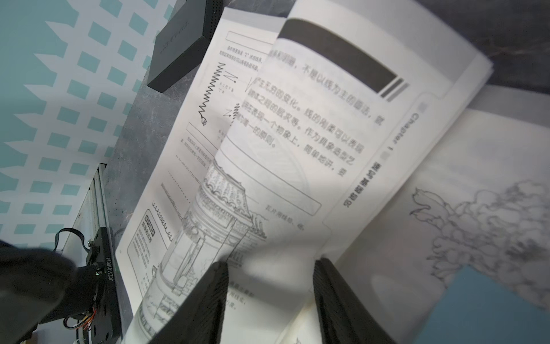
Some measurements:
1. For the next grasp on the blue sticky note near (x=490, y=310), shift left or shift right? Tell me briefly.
Should be right.
